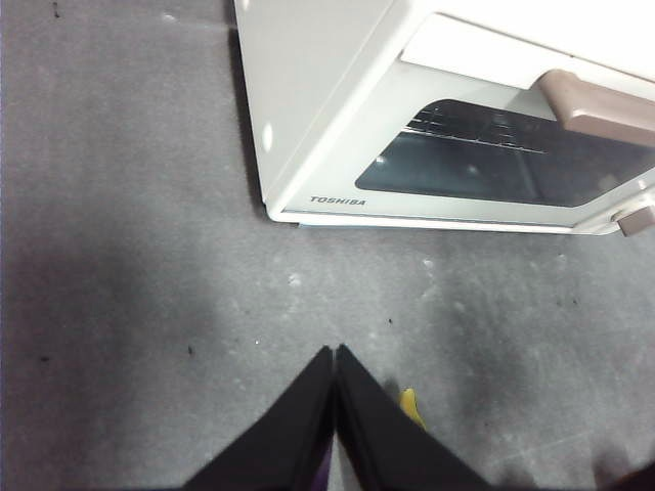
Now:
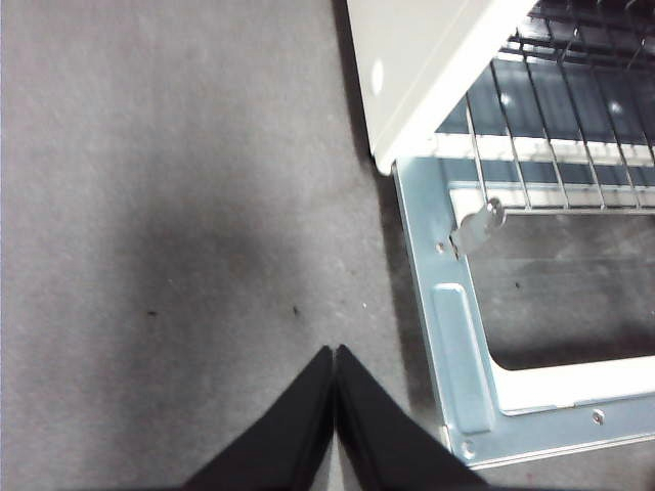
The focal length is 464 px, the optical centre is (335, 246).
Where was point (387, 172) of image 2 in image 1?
[278, 218]
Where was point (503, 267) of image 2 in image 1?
[378, 306]
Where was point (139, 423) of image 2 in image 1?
[31, 468]
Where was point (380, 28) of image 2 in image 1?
[271, 99]
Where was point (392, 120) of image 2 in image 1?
[281, 180]
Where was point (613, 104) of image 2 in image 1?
[468, 167]
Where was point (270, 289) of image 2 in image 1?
[166, 332]
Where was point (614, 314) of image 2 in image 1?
[468, 342]
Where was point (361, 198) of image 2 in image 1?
[255, 244]
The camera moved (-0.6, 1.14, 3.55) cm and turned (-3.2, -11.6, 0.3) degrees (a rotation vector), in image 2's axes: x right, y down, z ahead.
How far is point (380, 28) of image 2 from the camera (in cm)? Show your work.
In image 1: (271, 99)
Lens distortion: small
Without the rotation = (271, 99) rotated by (3.2, 11.6, -0.3) degrees = (364, 71)
Disparity in y = 71 − 28 = 43 px
Pixels from centre = 71 − 246 = -175 px
Depth = (focal length × move down − pixels from centre × move ahead) / disparity = (464 × 1.14 − (-175) × 3.55) / 43 = (528.96 − (-621.25)) / 43 = 1150.21 / 43 = 26.7 cm
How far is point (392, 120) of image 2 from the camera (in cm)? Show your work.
In image 1: (281, 180)
Lens distortion: small
Without the rotation = (281, 180) rotated by (3.2, 11.6, -0.3) degrees = (375, 154)
Disparity in y = 154 − 120 = 34 px
Pixels from centre = 154 − 246 = -92 px
Depth = (focal length × move down − pixels from centre × move ahead) / disparity = (464 × 1.14 − (-92) × 3.55) / 34 = (528.96 − (-326.6)) / 34 = 855.56 / 34 = 25.2 cm
